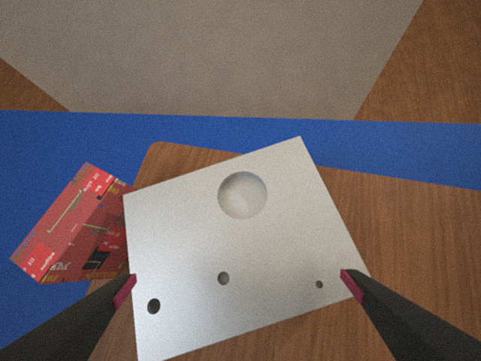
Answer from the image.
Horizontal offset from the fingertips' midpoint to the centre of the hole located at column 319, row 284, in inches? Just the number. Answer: 2
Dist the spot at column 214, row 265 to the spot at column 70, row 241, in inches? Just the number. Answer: 4
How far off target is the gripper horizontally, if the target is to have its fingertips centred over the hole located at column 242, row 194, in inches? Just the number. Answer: 2
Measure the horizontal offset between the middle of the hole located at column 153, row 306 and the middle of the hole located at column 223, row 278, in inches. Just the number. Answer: 2
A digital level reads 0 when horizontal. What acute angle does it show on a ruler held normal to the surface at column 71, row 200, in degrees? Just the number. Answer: 90
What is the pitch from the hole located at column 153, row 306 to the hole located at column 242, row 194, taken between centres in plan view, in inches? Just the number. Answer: 4
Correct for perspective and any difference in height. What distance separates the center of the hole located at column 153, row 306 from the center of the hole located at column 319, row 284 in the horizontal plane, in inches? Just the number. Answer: 4
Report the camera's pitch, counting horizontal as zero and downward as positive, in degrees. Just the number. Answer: 68
